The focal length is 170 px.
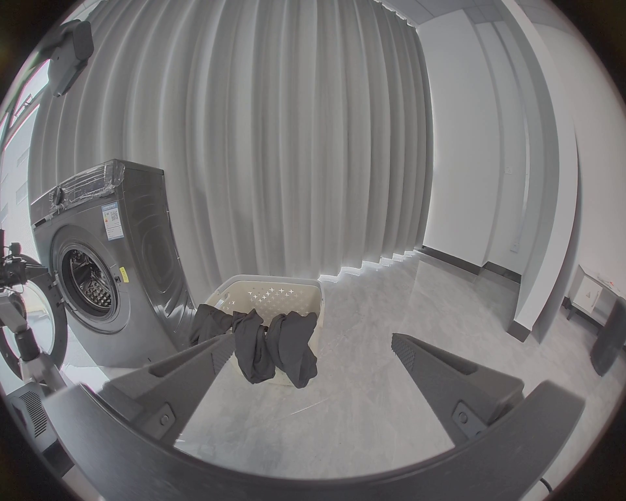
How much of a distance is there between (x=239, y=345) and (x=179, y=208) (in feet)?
2.499

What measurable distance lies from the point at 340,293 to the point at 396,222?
864 millimetres

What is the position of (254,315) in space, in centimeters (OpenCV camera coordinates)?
(-17.6, 19.5, 47.4)

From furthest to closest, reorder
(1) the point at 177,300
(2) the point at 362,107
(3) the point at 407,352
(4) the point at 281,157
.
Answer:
(2) the point at 362,107 > (4) the point at 281,157 > (1) the point at 177,300 > (3) the point at 407,352

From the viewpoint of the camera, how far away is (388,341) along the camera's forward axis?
73.3 centimetres

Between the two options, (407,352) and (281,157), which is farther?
(281,157)

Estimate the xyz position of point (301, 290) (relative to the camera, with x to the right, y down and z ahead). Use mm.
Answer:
(-46, 159, 651)

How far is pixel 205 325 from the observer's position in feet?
1.278

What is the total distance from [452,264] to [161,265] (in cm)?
235.0

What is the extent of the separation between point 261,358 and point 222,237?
710 millimetres

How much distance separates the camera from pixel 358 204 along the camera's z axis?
1.236 metres

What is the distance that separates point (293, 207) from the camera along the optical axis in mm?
1024

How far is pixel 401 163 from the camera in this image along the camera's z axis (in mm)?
1267

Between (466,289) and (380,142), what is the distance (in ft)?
4.500

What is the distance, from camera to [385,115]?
1.056 meters

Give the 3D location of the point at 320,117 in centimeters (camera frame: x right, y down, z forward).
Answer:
(4.4, -81.4, 87.5)

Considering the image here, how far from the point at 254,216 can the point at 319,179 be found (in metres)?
0.468

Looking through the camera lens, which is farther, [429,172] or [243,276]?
[429,172]

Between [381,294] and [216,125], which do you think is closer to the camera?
[216,125]

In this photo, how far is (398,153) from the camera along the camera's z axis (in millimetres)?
1227

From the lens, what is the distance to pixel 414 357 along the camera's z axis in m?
0.077

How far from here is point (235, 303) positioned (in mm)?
640

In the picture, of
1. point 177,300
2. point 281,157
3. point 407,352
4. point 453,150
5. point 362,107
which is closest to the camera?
point 407,352
